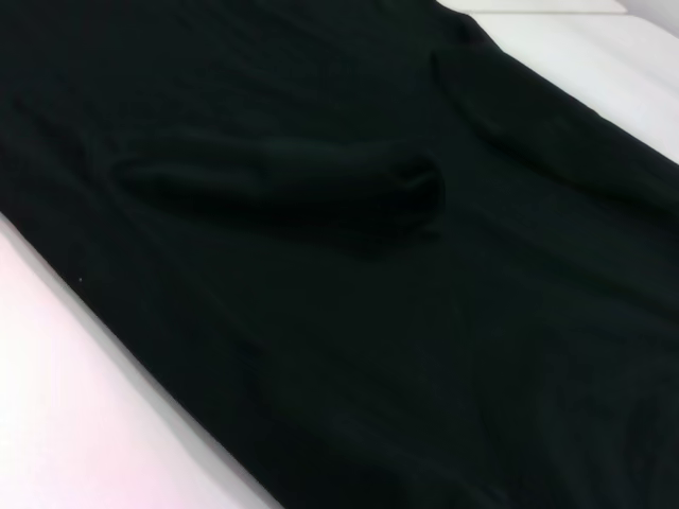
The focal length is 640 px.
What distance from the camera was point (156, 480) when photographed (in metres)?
0.196

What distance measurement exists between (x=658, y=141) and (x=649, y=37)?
0.332 metres

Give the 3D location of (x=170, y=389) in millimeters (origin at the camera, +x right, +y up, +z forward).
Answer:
(-55, -45, 219)

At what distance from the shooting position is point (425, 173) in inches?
12.94

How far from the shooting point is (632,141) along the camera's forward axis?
476 mm

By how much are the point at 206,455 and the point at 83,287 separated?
0.265 ft

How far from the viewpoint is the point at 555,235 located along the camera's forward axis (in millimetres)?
368

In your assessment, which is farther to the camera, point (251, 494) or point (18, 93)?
point (18, 93)

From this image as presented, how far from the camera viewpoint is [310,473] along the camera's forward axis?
21.0 cm

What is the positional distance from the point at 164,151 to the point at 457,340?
0.159m

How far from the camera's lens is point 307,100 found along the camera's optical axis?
15.71 inches

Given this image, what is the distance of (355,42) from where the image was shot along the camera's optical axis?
0.491 m

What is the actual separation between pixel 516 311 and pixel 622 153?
221 mm

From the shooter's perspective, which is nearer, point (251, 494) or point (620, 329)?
point (251, 494)

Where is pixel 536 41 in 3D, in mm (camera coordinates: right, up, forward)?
(198, 211, 635)

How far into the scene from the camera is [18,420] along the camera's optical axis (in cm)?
19.7

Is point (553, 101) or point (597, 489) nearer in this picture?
point (597, 489)
